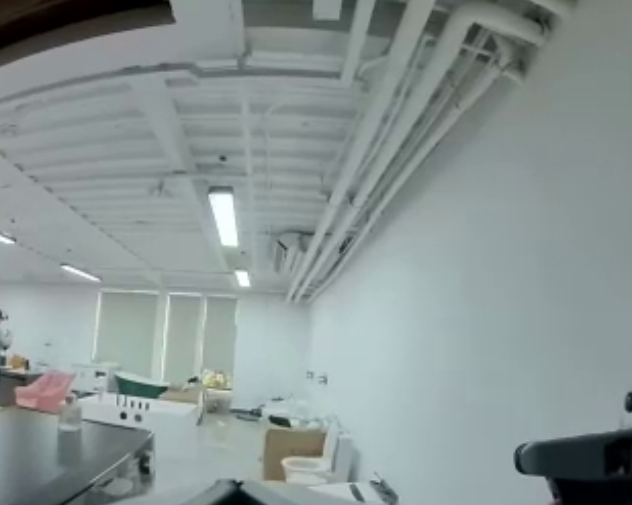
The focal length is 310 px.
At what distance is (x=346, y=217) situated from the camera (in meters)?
2.654

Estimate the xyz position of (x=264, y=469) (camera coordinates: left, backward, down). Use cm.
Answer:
(42.6, -257.5, 215.4)

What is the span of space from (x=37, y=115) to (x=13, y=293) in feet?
15.380

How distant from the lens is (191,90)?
1.810 m

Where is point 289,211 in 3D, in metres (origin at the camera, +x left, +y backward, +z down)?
(0.284, -3.498, -0.456)

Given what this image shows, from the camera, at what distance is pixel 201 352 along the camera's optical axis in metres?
4.773

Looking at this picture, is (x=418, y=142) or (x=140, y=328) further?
(x=140, y=328)

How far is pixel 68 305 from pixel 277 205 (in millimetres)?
4297

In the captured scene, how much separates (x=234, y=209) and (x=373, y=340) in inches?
65.35

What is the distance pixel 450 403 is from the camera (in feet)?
4.918

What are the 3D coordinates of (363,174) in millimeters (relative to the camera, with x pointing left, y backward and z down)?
(-330, -2244, -539)

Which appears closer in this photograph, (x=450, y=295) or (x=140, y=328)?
(x=450, y=295)

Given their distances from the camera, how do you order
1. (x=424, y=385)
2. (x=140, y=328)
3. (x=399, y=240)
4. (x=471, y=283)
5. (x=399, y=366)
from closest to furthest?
(x=471, y=283)
(x=424, y=385)
(x=399, y=366)
(x=399, y=240)
(x=140, y=328)

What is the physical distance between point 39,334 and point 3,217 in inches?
97.15

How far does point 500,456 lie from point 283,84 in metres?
1.854

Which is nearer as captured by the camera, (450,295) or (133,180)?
(450,295)

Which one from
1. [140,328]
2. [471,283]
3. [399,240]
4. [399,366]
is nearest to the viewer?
[471,283]

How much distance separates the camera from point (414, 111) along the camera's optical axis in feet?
5.087

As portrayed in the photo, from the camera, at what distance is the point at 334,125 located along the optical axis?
2.217 metres

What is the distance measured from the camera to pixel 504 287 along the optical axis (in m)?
1.316

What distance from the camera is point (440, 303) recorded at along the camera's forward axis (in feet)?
5.944

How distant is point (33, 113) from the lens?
1.634 m

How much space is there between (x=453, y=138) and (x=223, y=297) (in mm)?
4306
